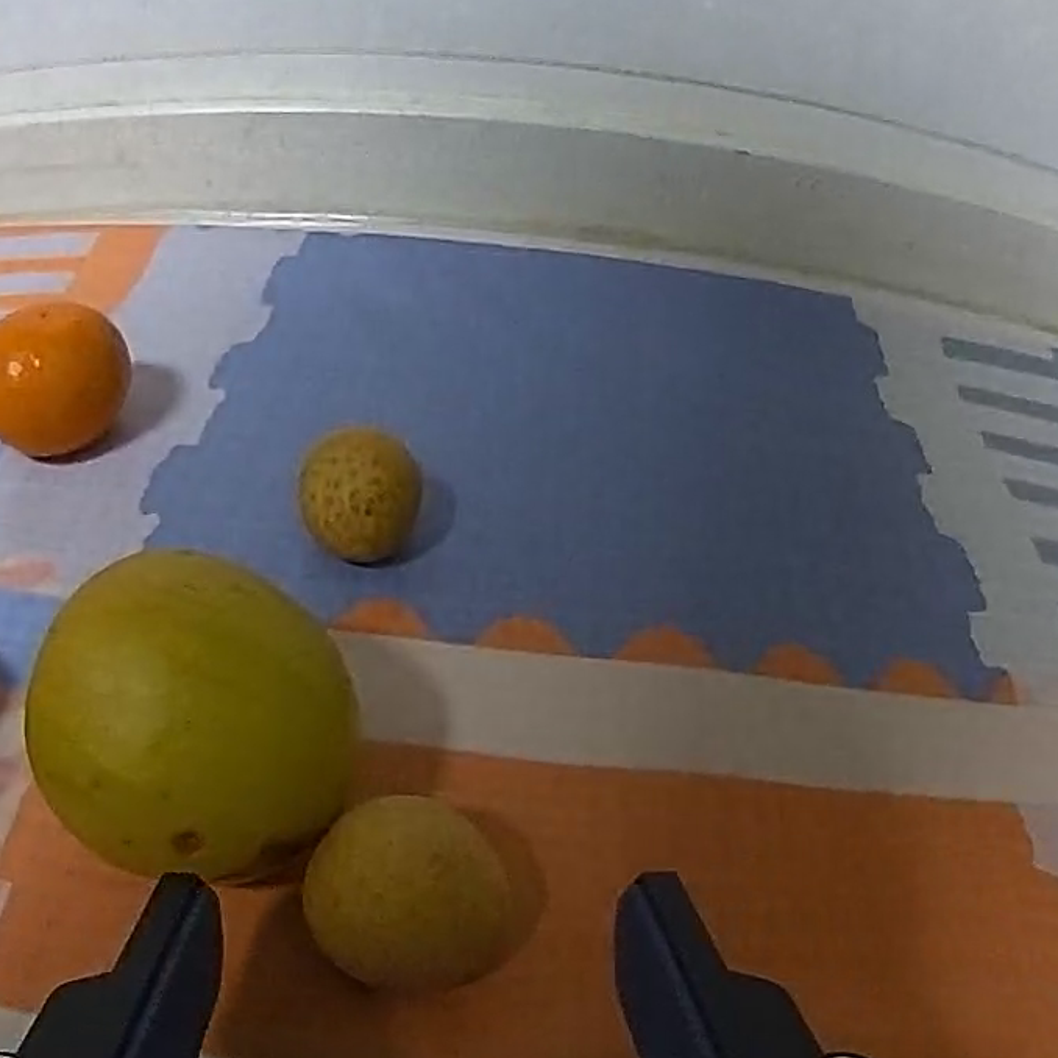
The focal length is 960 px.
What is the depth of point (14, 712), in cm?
16.9
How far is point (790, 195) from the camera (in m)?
0.300
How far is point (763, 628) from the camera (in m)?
0.190
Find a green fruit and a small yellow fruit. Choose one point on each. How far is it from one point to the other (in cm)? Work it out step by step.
Green fruit: at (189, 720), depth: about 12.0 cm
Small yellow fruit: at (406, 896), depth: about 12.1 cm
Difference across the image: about 3.6 cm
Depth difference = 12.1 - 12.0 = 0.1 cm
Distance = sqrt(difference across the image^2 + depth difference^2) = sqrt(3.6^2 + 0.1^2) = 3.6 cm
